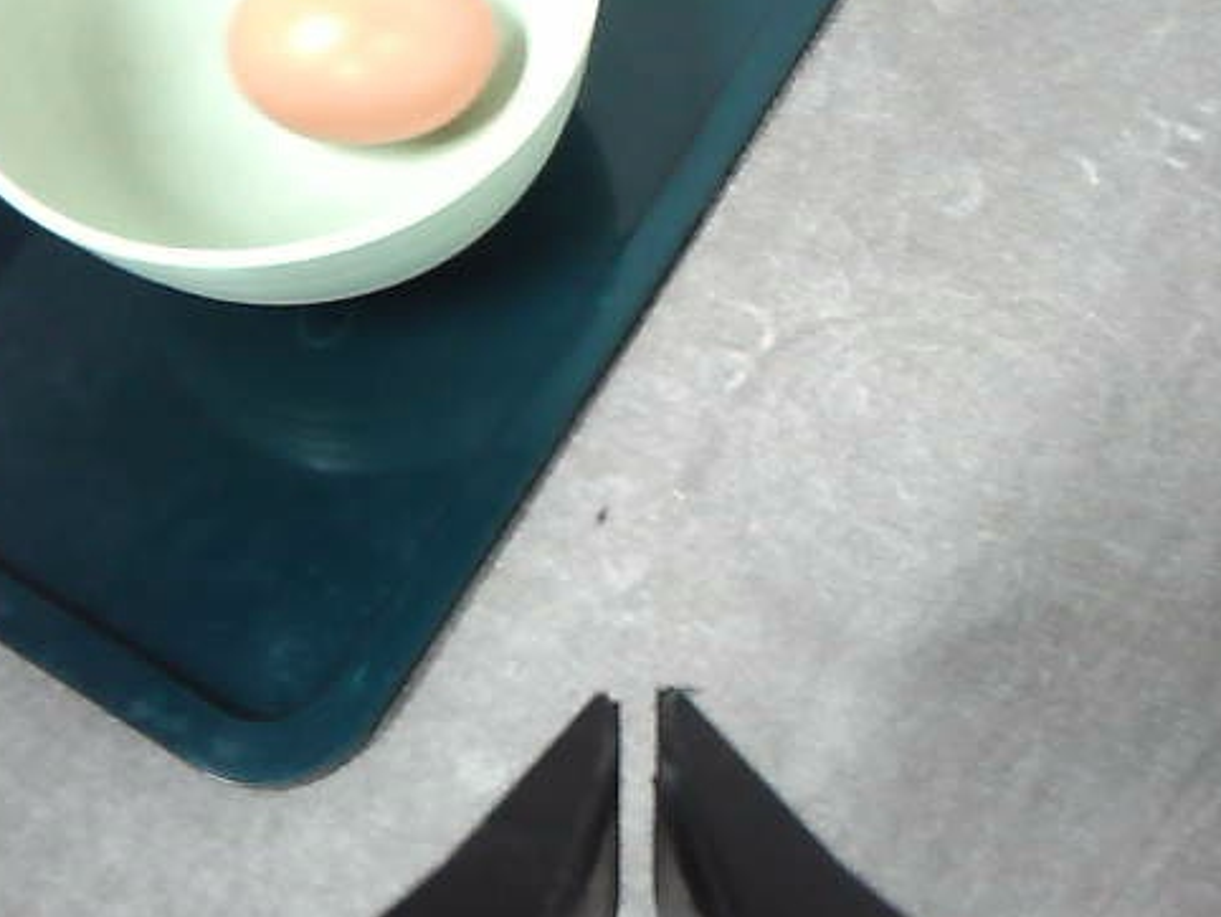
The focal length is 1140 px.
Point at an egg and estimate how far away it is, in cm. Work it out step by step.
Pixel: (363, 44)
Endpoints: (226, 44), (502, 44)
Size in pixels = 502 - 226 = 276 px
Physical size ≈ 6.1 cm
Distance = focal length * physical size / size in pixels = 1140 * 6.1 / 276 = 25.2 cm
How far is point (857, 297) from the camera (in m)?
0.269
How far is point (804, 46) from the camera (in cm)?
28.7
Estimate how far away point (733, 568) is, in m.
0.249
